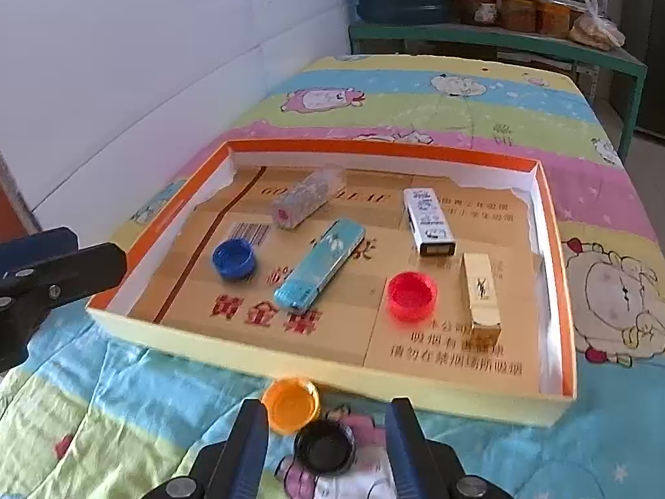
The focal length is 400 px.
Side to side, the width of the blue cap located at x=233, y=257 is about 0.03 m.
